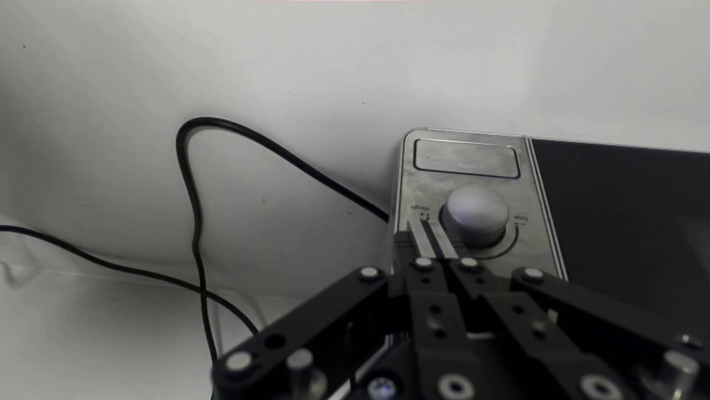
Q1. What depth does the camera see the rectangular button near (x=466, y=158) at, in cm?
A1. 22.5 centimetres

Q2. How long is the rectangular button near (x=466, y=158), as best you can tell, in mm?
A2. 61 millimetres

